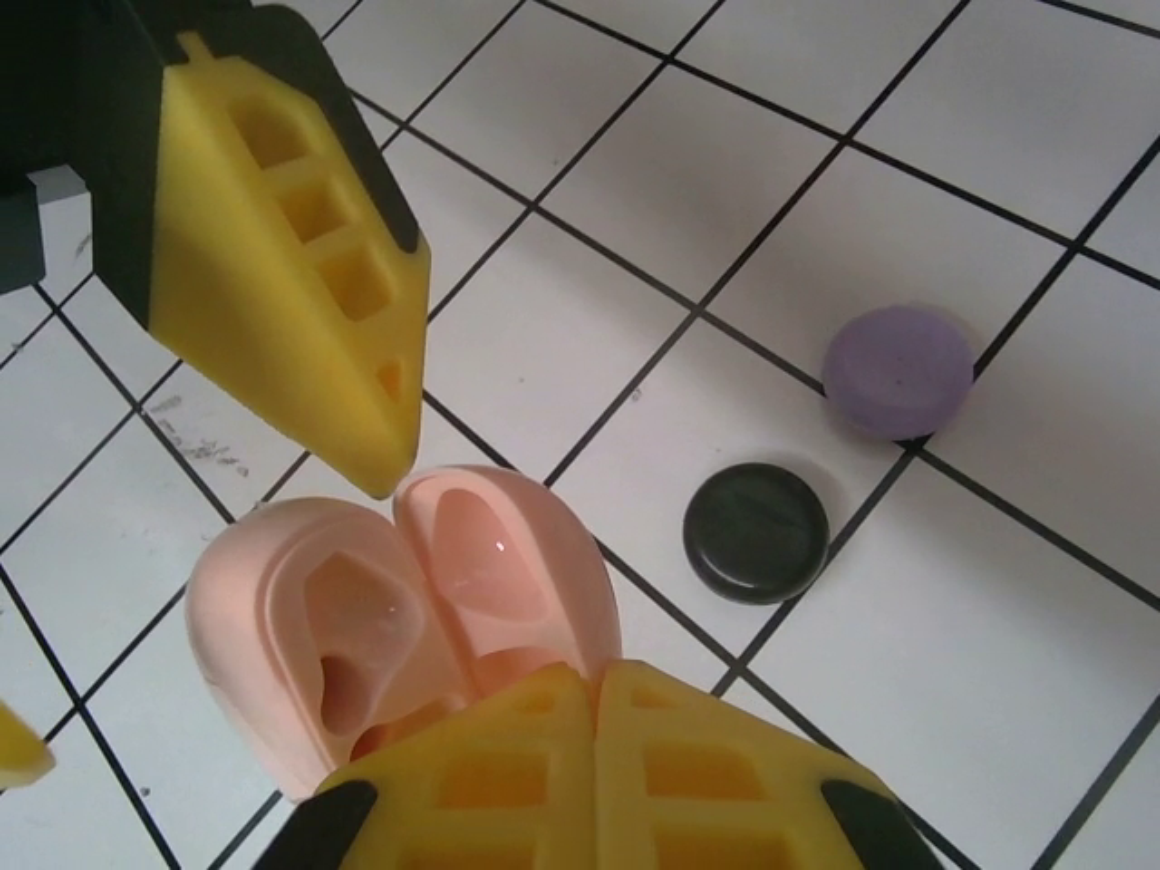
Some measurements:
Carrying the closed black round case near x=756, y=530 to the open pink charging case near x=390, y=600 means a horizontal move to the left in the frame.
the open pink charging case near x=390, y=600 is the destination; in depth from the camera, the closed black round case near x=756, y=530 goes closer
